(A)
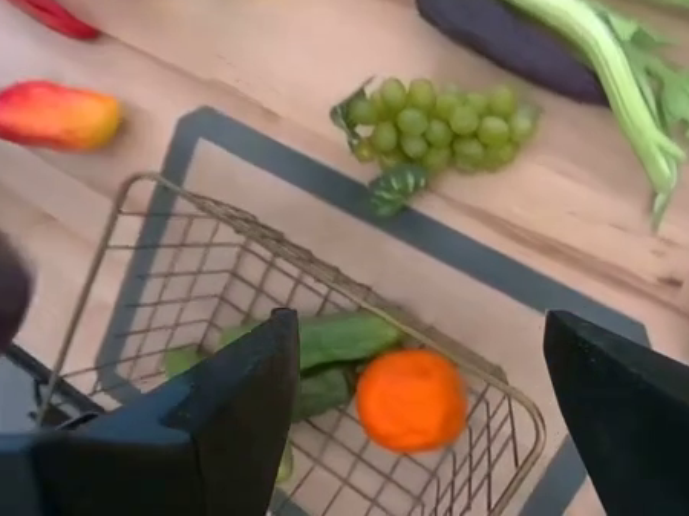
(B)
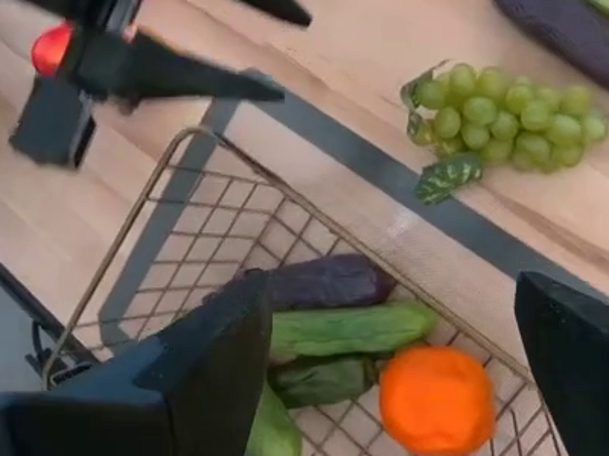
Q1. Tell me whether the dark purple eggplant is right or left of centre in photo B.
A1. right

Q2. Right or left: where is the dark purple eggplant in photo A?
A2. right

